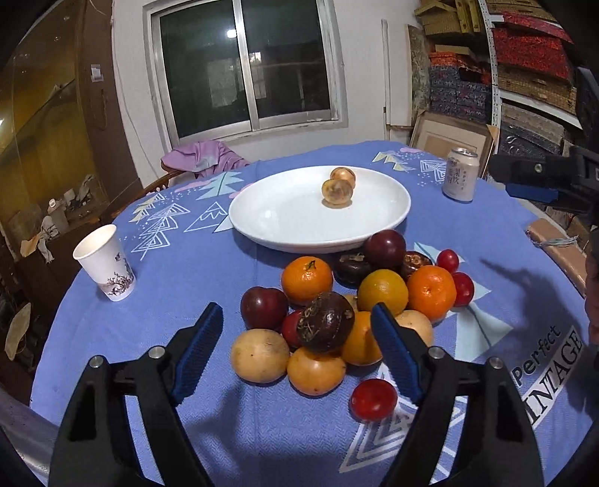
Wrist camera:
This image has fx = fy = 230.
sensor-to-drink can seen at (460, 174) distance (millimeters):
307
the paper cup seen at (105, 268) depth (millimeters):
205
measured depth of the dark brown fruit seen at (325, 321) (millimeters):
126
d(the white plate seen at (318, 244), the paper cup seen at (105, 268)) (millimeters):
252
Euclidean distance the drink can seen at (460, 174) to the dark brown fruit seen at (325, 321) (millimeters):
361
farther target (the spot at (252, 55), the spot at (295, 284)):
spot at (252, 55)
